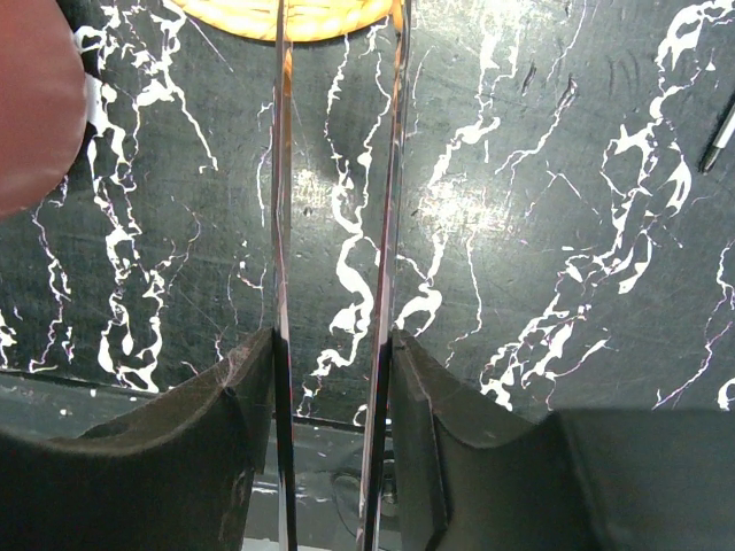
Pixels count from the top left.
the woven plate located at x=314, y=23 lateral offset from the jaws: 0.4 inches to the left.
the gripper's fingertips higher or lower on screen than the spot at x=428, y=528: Higher.
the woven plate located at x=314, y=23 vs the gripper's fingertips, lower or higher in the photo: Higher.
